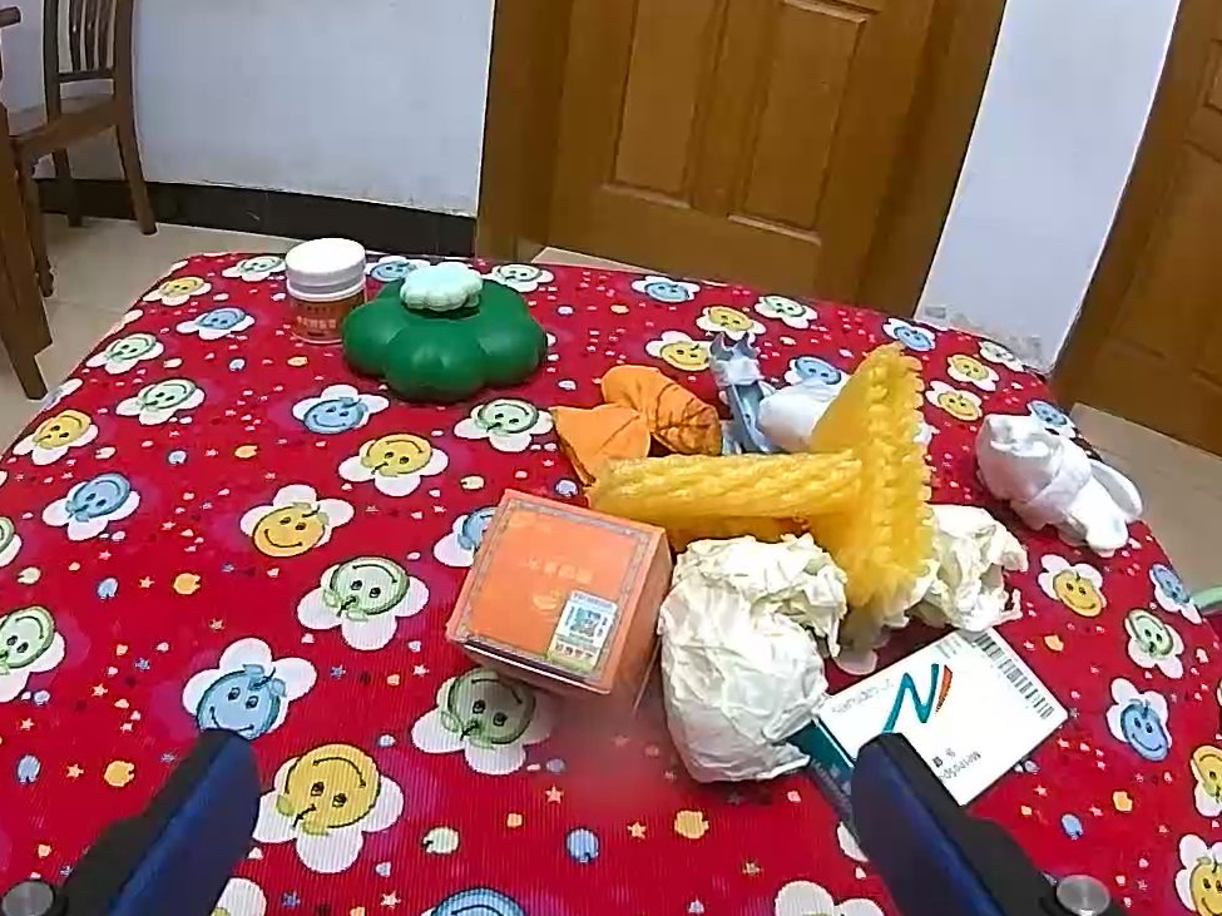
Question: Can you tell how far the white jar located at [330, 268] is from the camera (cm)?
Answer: In camera coordinates, the white jar located at [330, 268] has a depth of 34.3 cm.

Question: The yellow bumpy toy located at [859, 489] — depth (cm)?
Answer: From the viewpoint of this photo, the yellow bumpy toy located at [859, 489] is 21.0 cm away.

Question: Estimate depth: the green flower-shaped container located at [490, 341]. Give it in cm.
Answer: The green flower-shaped container located at [490, 341] lies at roughly 34.1 cm from the camera.

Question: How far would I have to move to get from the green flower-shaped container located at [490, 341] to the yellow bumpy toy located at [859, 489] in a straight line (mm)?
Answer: The segment joining the green flower-shaped container located at [490, 341] and the yellow bumpy toy located at [859, 489] has a length of 190 mm.

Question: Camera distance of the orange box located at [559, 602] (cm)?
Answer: The distance from the camera to the orange box located at [559, 602] is 18.6 cm.

